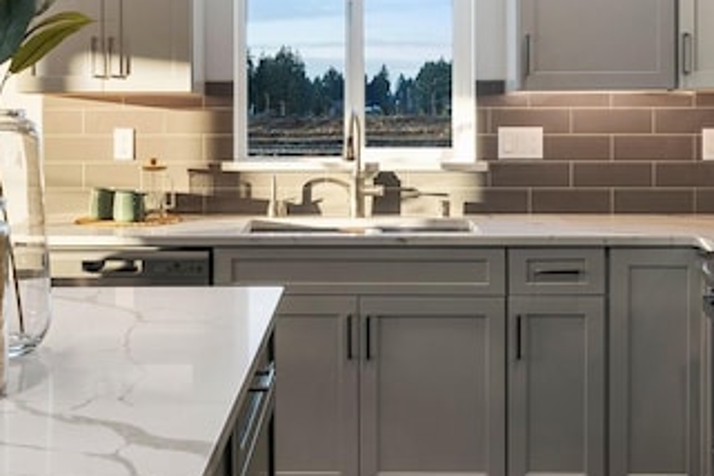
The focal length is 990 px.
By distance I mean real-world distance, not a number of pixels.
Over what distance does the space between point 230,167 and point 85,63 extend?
2.18ft

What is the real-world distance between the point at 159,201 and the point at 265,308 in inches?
76.2

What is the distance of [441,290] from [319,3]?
1.36 meters

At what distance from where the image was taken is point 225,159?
385cm

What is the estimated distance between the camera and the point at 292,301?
324cm

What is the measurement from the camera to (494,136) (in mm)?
3829

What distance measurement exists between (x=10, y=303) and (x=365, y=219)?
229cm

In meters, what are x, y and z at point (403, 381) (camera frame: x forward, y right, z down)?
(3.27, 0.15, 0.46)

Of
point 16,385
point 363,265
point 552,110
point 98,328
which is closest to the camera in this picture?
point 16,385

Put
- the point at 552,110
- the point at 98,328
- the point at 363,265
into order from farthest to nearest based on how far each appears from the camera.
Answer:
1. the point at 552,110
2. the point at 363,265
3. the point at 98,328

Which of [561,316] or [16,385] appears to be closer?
[16,385]

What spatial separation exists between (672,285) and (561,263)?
358 millimetres

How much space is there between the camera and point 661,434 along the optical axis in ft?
10.7

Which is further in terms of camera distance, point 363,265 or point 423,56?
point 423,56

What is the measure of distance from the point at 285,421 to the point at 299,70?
142 centimetres

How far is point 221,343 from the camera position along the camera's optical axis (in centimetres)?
165

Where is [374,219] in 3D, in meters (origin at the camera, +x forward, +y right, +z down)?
(3.76, 0.07, -0.07)

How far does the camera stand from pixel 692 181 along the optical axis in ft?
12.5

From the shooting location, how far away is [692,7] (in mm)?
3353

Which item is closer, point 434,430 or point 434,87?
point 434,430

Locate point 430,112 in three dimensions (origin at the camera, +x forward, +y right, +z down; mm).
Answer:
(3936, 292, -502)

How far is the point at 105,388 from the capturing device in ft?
4.54

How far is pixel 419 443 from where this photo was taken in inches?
129
